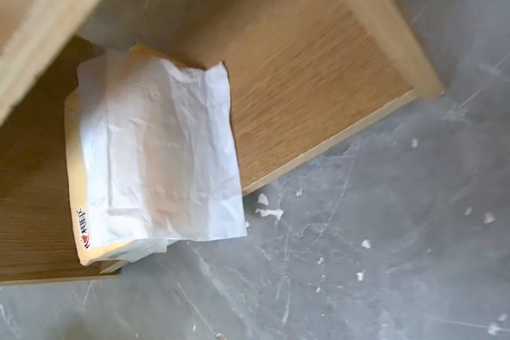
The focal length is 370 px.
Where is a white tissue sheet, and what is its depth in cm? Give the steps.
Location: (157, 131)
Endpoints: (151, 56), (168, 238)
Size in pixels = √((168 - 151)² + (238 - 56)²) = 183 px
Actual size ≈ 11.6 cm
Depth = focal length · actual size / size in pixels = 370 · 11.6 / 183 = 23.5 cm
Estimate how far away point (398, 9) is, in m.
0.135
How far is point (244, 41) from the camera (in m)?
0.259
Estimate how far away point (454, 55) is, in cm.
19.9
